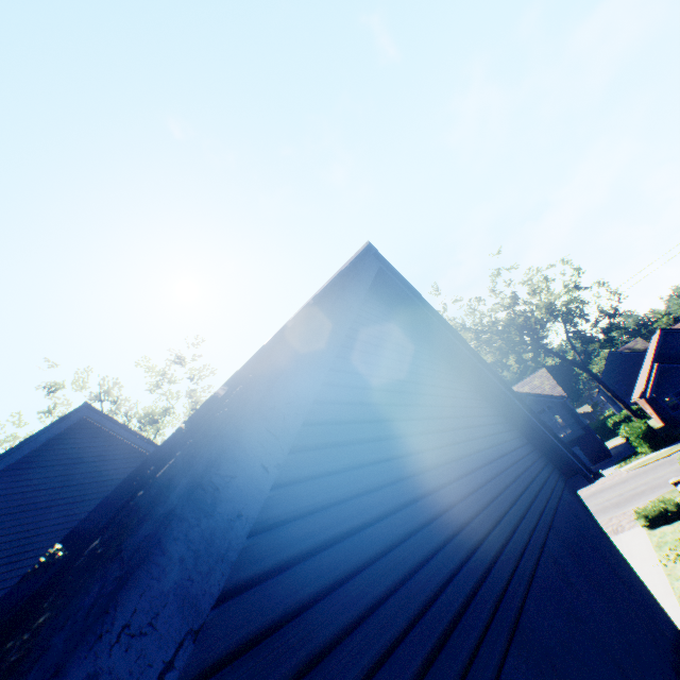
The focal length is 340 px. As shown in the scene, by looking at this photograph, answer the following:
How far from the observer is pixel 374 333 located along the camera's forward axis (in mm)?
4184

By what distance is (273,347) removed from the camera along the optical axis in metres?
1.42

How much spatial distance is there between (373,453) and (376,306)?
2965 mm

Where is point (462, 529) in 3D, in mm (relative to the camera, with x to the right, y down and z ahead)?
(955, 1476, 2646)

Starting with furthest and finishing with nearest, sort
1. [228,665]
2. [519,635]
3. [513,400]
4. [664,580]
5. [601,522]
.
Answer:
1. [601,522]
2. [664,580]
3. [513,400]
4. [519,635]
5. [228,665]

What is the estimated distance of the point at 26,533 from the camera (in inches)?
324

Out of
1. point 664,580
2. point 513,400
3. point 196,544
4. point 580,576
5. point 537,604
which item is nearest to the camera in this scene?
point 196,544

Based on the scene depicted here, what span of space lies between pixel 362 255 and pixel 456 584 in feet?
10.7

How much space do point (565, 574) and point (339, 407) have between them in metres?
3.36

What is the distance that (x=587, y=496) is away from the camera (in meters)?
23.2

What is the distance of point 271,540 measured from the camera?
1.42 metres

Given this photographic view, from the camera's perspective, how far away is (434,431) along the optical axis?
3520 mm

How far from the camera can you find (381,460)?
2.44 m

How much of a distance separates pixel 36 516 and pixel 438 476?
10.7 meters

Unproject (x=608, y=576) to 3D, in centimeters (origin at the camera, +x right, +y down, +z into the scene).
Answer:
(379, 334, 481)

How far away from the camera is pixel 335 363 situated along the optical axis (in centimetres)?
288

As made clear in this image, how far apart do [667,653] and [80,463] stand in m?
13.1

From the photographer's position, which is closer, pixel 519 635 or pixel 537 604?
pixel 519 635

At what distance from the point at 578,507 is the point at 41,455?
1307cm

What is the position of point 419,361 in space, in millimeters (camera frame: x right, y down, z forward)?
(1121, 309, 4816)

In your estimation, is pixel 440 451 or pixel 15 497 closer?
pixel 440 451

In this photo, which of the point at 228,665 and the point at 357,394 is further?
the point at 357,394

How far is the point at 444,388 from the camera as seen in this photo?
4.89 metres
